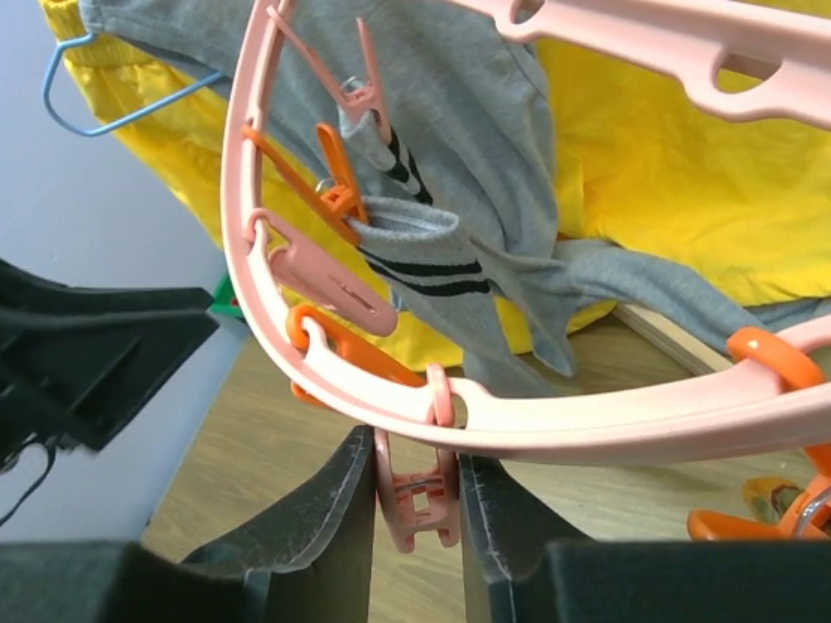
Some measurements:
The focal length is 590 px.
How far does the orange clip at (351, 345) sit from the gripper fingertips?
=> 3.1 cm
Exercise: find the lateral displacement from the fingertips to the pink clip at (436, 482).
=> 0.5 cm to the right
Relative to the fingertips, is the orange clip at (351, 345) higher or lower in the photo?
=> higher
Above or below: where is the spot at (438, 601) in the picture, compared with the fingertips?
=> below
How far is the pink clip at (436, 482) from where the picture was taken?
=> 13.1 cm
